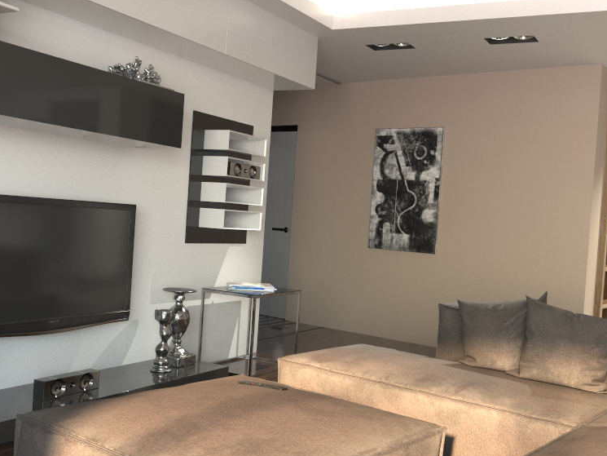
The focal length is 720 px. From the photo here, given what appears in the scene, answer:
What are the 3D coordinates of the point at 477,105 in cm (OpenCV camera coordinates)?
(156, -109, 633)

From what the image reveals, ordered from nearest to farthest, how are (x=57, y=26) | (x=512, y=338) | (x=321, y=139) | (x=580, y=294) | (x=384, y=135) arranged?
(x=512, y=338) → (x=57, y=26) → (x=580, y=294) → (x=384, y=135) → (x=321, y=139)

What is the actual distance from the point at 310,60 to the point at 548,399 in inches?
133

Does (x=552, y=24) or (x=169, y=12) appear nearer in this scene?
(x=169, y=12)

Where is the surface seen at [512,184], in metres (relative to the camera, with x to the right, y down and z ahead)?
(1.80, -0.37, 6.09)

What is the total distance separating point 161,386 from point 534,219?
11.3ft

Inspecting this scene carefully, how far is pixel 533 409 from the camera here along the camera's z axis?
2801 mm

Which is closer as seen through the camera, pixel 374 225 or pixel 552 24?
pixel 552 24

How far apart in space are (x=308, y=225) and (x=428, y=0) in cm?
308

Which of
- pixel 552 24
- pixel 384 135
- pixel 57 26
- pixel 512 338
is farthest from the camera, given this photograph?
pixel 384 135

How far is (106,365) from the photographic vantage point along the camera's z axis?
4412mm

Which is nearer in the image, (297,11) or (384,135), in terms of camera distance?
(297,11)

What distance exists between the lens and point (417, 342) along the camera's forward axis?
21.8ft

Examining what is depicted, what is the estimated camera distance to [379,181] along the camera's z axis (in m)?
6.95

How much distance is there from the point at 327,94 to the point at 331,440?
561 centimetres

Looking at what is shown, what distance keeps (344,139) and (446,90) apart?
122cm

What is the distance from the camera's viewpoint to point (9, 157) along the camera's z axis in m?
3.76

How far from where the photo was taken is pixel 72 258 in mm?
3970

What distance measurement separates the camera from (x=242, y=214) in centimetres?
542

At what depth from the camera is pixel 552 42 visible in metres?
5.13

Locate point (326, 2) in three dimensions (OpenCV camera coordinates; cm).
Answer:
(17, -165, 528)

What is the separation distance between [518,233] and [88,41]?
12.3ft

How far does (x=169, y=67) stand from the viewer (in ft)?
15.5
